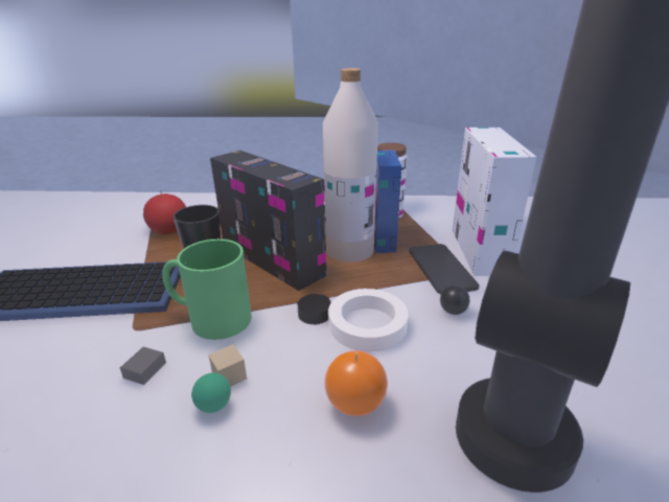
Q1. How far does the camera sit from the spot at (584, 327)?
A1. That's 323 millimetres.

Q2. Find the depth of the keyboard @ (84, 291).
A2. It's about 674 millimetres away.

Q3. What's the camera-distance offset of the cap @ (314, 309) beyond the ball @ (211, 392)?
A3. Depth difference is 155 millimetres.

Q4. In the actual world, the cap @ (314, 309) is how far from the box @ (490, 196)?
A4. Close to 313 millimetres.

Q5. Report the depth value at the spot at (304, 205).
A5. I'd estimate 638 millimetres.

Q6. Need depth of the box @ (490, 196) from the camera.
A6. About 658 millimetres from the camera.

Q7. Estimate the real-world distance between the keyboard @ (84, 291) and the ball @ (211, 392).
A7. approx 338 millimetres

